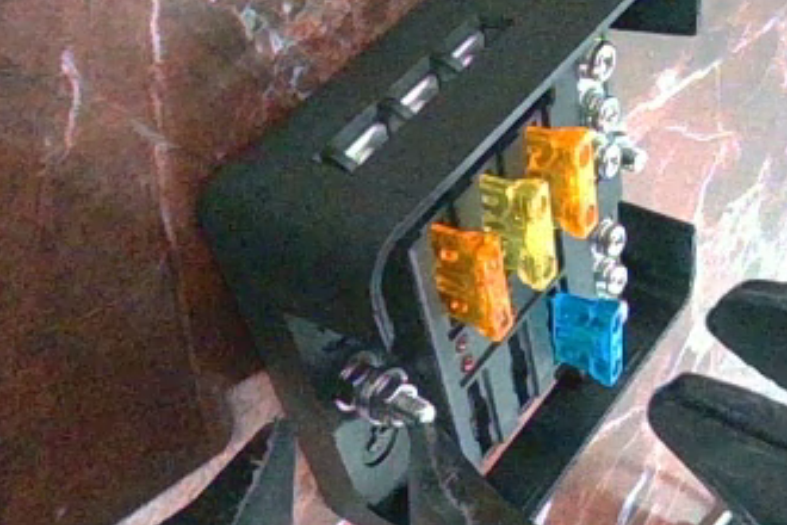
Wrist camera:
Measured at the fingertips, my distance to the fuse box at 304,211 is 4.5 cm.
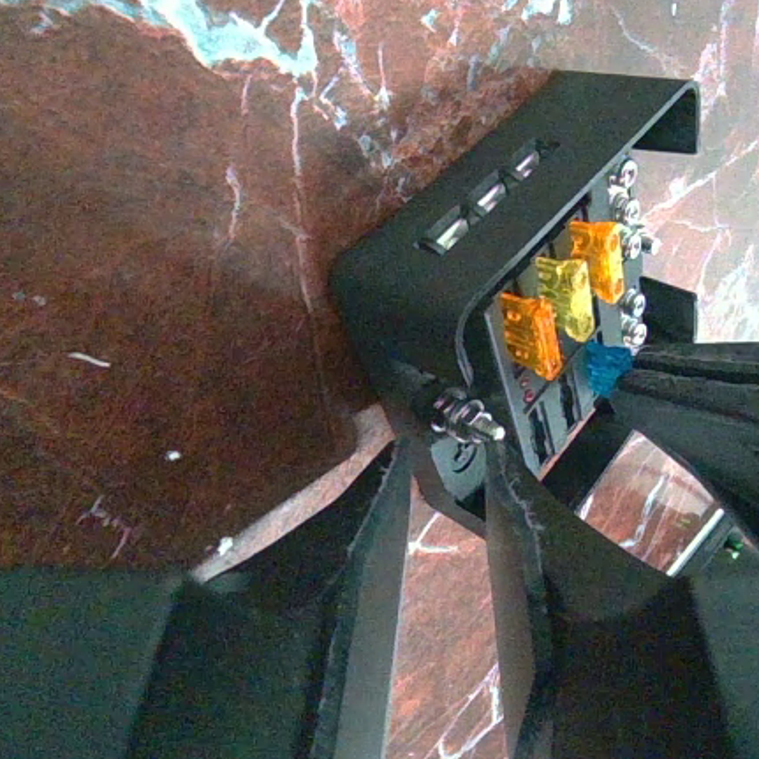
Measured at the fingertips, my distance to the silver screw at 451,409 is 1.2 cm.
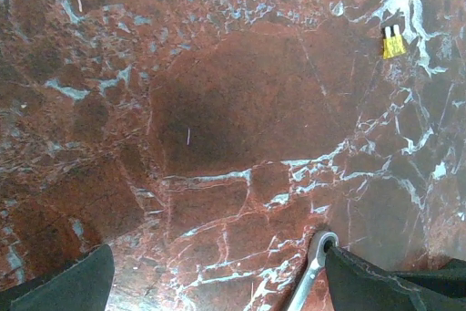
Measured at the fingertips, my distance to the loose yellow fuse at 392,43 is 18.8 cm.
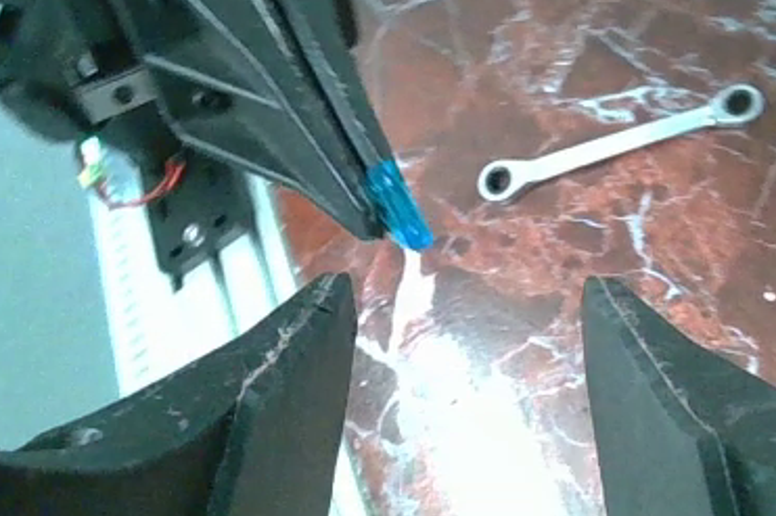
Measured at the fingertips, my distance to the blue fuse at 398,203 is 2.8 cm.
